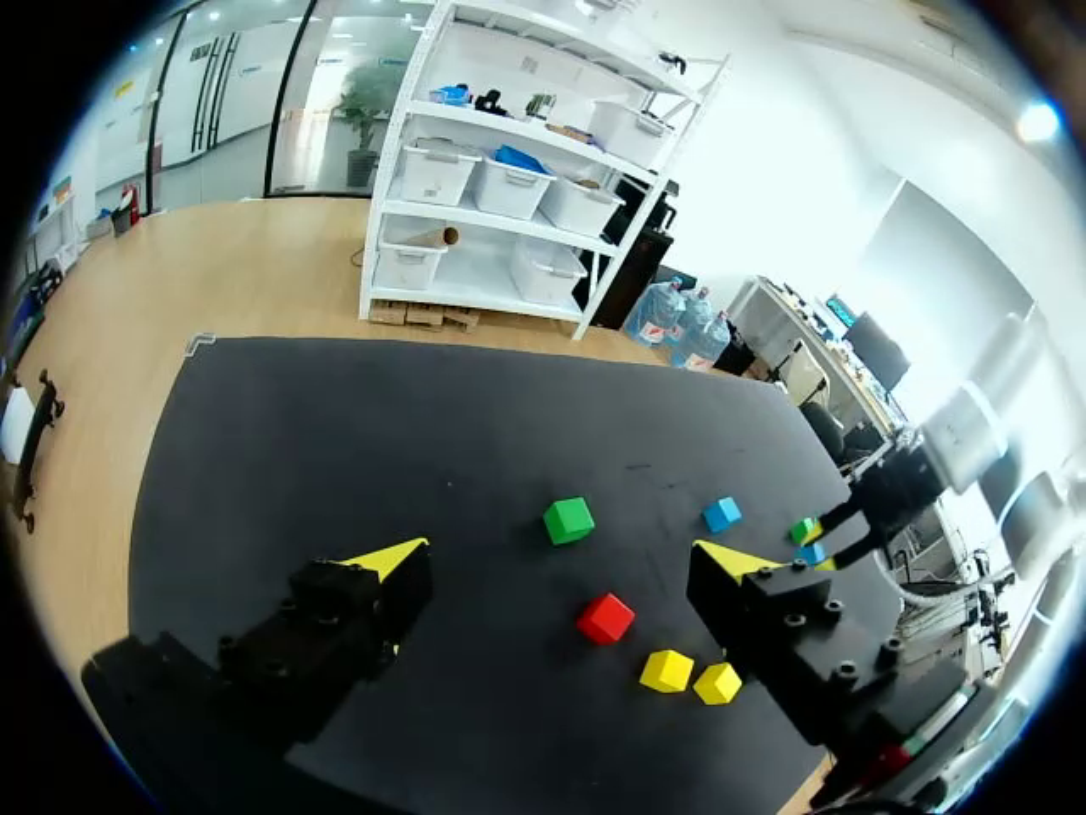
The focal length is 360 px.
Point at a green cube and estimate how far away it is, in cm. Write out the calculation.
Position in the image: (567, 518)
Edges: (546, 527), (590, 513)
Span in pixels = √((590 − 546)² + (527 − 513)²) = 46 px
Physical span ≈ 4.0 cm
Distance = focal length × physical span / span in pixels = 360 × 4.0 / 46 = 31.3 cm
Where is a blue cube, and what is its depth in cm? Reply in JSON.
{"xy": [722, 513], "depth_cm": 37.6}
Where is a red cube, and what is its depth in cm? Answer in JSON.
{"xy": [604, 620], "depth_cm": 24.2}
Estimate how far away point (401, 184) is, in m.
1.042
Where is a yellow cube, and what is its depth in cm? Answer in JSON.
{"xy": [666, 674], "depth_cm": 22.2}
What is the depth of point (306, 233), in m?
1.666
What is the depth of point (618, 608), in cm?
25.3
